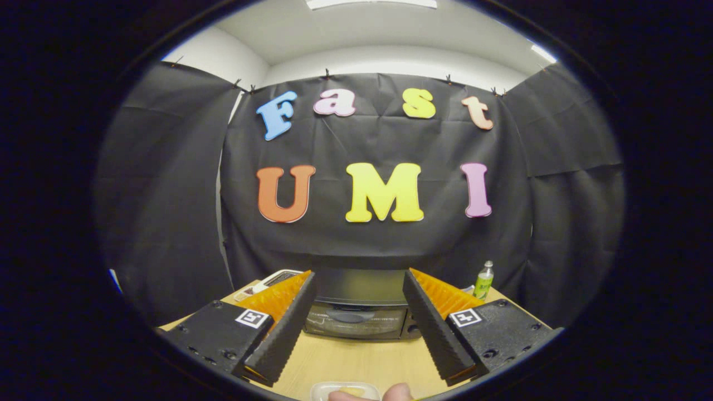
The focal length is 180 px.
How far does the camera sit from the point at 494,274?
0.711 meters

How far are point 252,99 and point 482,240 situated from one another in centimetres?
170.8

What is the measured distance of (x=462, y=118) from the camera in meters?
0.837

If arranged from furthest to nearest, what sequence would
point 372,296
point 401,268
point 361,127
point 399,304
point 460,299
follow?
point 361,127, point 401,268, point 372,296, point 399,304, point 460,299

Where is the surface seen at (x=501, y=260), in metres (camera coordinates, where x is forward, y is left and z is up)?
(0.716, -0.776, -0.365)

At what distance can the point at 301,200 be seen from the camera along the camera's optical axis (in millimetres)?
785

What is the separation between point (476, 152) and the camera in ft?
2.631

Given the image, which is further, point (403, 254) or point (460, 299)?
point (403, 254)

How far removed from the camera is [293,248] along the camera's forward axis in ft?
2.469

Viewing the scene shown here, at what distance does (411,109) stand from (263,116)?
0.868m

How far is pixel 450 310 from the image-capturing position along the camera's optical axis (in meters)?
0.075

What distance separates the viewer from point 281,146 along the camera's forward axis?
82.2 cm

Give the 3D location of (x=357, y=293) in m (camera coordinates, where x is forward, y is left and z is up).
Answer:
(0.389, 0.009, -0.256)

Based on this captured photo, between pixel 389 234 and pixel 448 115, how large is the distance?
2.789 feet

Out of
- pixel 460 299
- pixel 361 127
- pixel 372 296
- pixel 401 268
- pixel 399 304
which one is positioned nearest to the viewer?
pixel 460 299

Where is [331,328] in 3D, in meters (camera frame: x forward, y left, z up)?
(0.349, 0.080, -0.377)

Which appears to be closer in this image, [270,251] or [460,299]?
[460,299]

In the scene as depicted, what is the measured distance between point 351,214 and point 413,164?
1.328 ft

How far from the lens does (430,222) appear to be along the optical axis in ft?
2.530

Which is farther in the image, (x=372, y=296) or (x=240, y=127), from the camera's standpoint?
(x=240, y=127)

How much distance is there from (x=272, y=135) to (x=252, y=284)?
0.884 m

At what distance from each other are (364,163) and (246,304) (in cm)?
80.5

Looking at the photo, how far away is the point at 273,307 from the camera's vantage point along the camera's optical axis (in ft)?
0.260
